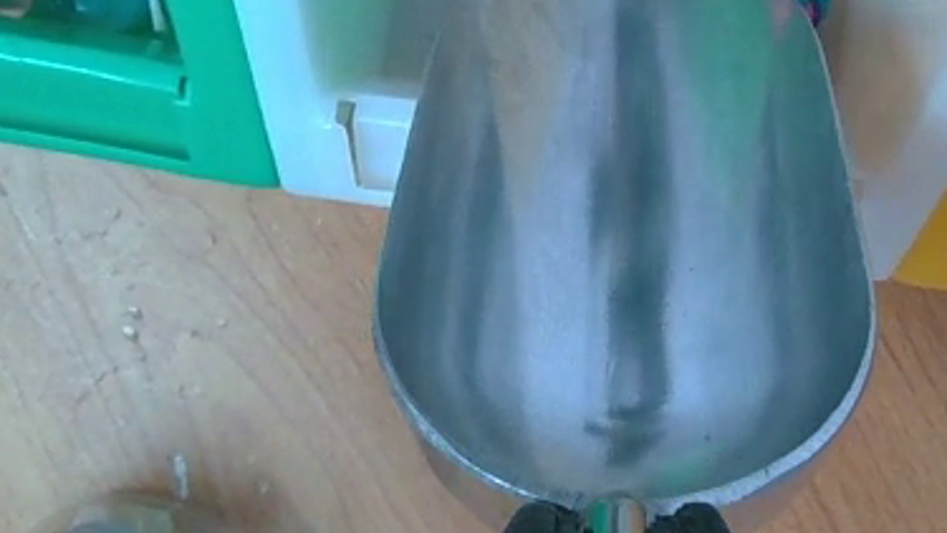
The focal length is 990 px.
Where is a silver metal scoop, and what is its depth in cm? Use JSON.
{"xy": [627, 317], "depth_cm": 10.6}
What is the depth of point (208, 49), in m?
0.165
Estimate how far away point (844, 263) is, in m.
0.113
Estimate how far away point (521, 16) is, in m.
0.136
